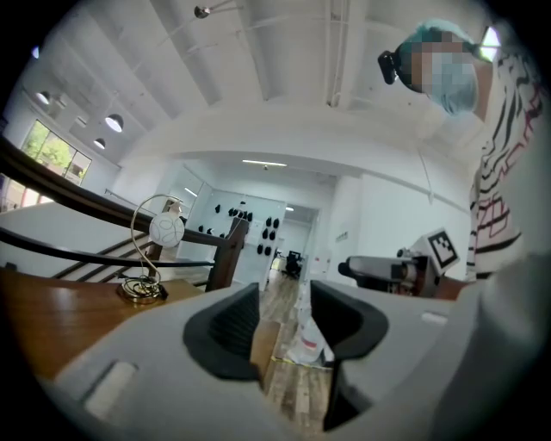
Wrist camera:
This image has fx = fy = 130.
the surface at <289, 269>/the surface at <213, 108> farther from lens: the surface at <289, 269>
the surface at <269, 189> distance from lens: 380cm
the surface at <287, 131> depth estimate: 169cm
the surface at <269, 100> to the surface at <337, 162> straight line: 202cm
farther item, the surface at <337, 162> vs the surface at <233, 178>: the surface at <233, 178>
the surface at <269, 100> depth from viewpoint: 205cm
